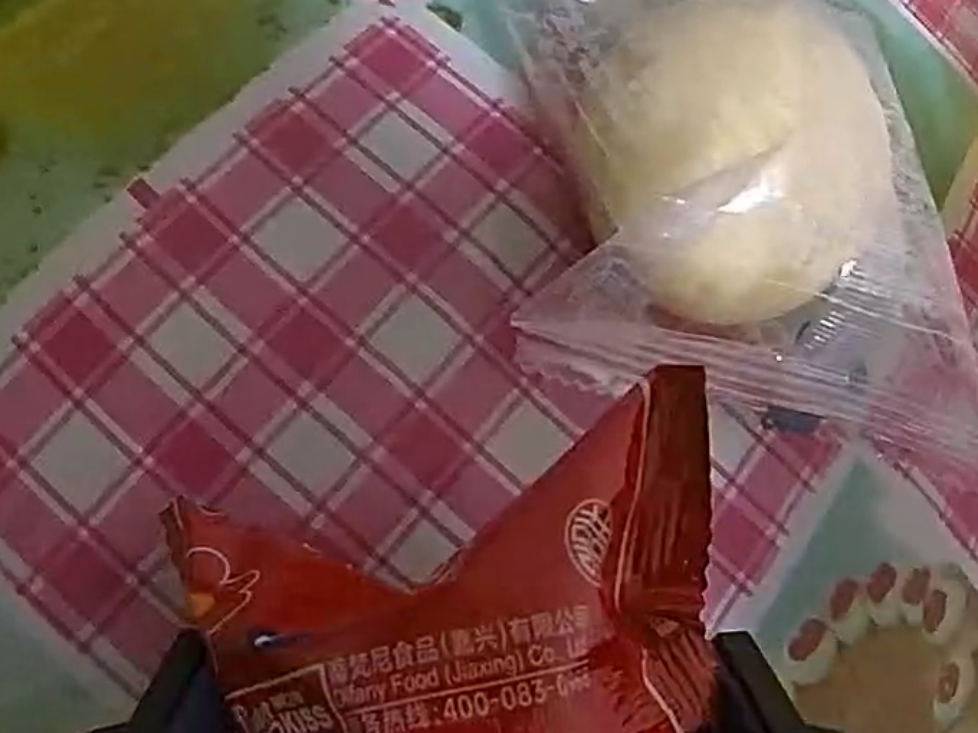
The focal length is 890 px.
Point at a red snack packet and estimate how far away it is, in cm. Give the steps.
Location: (545, 681)
Opposite edges: (232, 708), (702, 632)
Span in the image = sqrt((702 - 232)**2 + (708 - 632)**2) = 476 px
True span ~ 5.7 cm
Distance = focal length * true span / span in the image = 890 * 5.7 / 476 = 10.7 cm
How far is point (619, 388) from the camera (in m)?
0.155
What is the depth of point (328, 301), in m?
0.146
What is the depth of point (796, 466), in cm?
16.2
